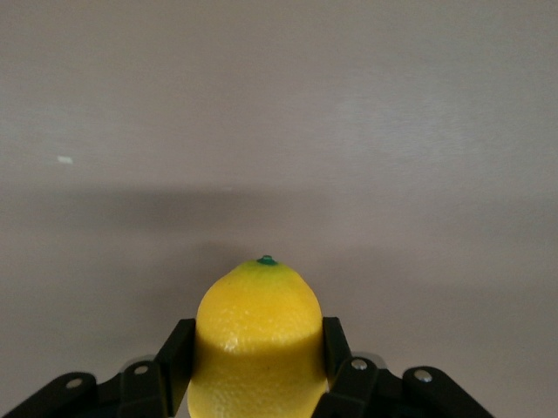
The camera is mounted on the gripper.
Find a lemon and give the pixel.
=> (258, 335)
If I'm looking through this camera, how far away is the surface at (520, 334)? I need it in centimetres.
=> 25.2 centimeters
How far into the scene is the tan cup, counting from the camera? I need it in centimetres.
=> I don't see the tan cup anywhere in the frame.
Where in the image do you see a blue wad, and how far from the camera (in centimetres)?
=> I don't see the blue wad anywhere in the frame.
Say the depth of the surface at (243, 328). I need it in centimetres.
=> 14.0 centimeters
